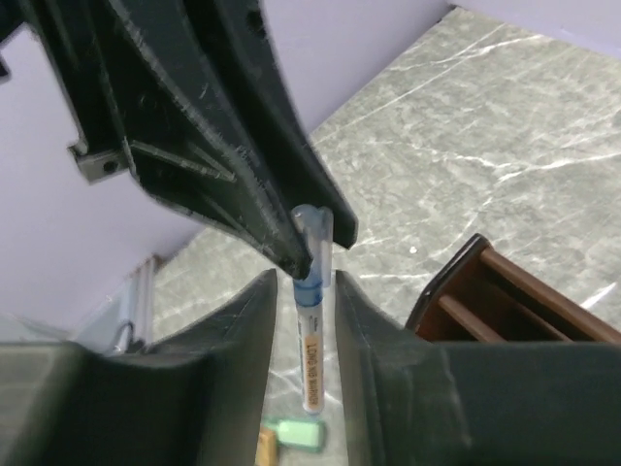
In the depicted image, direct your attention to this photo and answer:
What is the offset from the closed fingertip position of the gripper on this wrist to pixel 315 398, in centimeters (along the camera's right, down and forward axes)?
(0.4, 6.8, 4.7)

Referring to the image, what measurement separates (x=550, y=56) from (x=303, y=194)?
1.442 feet

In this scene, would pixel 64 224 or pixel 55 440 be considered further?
pixel 64 224

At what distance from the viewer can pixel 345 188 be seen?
0.522 meters

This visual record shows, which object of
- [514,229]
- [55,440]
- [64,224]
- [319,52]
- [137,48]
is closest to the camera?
[55,440]

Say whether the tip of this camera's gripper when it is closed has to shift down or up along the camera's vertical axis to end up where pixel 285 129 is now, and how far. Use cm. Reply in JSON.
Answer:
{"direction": "up", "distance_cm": 5.1}

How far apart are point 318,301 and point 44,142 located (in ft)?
2.095

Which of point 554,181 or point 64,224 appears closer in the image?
point 554,181

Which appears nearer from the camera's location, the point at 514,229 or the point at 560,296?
the point at 560,296

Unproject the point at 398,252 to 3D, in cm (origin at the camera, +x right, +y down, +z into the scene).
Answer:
(8.7, 2.4, 41.4)

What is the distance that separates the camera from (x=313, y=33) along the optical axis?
1.984 feet

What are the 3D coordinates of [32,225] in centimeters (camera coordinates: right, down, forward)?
(-50.5, -0.9, 66.7)

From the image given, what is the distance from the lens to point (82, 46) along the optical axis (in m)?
0.118

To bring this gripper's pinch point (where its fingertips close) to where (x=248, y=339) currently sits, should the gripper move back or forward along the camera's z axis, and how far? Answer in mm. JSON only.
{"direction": "back", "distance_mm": 61}

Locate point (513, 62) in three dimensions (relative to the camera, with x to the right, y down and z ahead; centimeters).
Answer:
(23.5, -20.2, 45.3)

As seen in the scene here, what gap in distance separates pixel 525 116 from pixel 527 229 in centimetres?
14.0

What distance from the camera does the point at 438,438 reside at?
3.0 cm

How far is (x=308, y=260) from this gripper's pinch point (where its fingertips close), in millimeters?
27

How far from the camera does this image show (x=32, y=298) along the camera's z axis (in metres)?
0.761

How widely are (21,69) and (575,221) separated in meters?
0.696

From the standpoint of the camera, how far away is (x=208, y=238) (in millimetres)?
683

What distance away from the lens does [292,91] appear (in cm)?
65.2

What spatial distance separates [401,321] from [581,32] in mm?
355

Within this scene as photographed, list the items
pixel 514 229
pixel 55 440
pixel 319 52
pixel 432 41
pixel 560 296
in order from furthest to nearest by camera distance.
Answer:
1. pixel 319 52
2. pixel 432 41
3. pixel 514 229
4. pixel 560 296
5. pixel 55 440

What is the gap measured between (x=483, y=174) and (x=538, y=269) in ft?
0.404

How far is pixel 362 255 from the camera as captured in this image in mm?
443

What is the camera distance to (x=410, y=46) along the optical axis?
1.991 feet
